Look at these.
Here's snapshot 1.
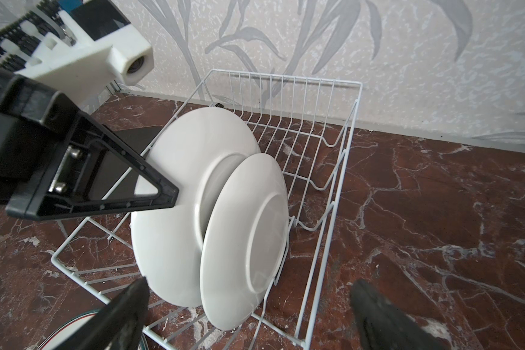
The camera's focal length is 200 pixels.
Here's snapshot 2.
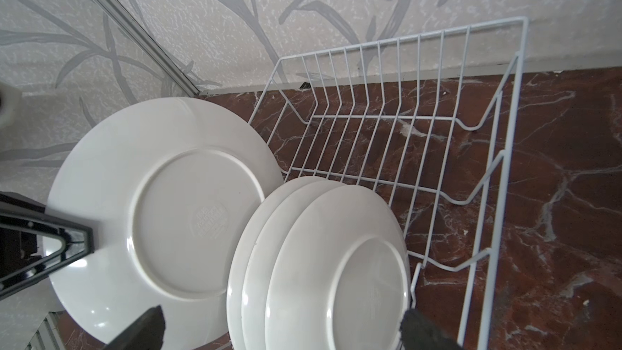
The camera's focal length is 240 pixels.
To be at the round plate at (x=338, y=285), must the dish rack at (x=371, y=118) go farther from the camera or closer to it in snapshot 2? Closer.
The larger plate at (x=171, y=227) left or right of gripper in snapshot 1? Left.
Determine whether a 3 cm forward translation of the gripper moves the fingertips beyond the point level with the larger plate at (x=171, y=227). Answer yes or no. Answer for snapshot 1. No.
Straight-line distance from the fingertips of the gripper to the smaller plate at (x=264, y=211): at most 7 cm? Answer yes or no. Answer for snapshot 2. No.
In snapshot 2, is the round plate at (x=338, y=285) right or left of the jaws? Right.
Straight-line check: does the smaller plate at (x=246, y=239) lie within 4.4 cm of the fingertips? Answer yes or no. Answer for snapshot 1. No.
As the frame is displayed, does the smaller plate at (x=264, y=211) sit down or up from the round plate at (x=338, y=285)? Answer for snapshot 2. Up.
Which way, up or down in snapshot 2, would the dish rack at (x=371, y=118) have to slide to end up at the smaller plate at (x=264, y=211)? Down.
